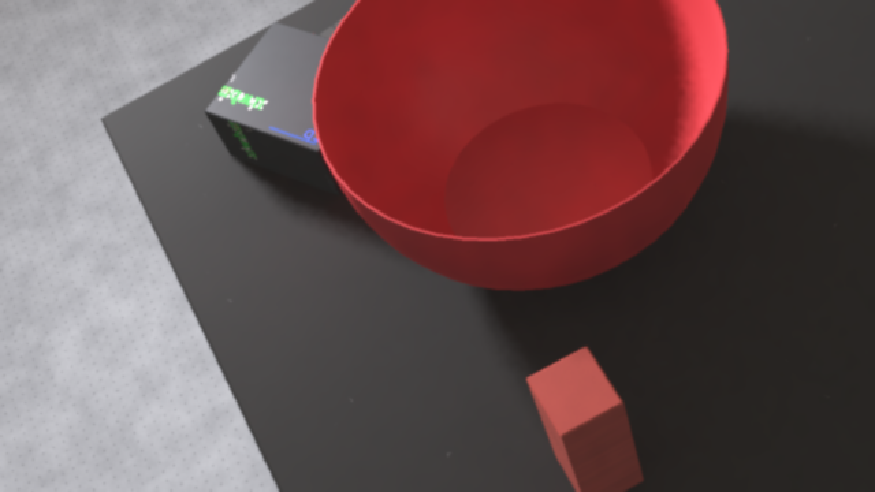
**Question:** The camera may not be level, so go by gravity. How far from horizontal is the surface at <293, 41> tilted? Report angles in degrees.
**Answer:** 0

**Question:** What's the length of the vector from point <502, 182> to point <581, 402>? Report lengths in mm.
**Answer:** 214

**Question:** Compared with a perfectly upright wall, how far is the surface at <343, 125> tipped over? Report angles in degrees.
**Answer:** 11

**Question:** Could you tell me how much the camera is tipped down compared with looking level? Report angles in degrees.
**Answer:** 54

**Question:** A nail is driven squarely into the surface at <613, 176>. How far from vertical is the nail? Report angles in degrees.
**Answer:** 0

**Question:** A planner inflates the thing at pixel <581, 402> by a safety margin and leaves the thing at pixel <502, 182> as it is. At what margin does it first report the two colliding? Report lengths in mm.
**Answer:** 50

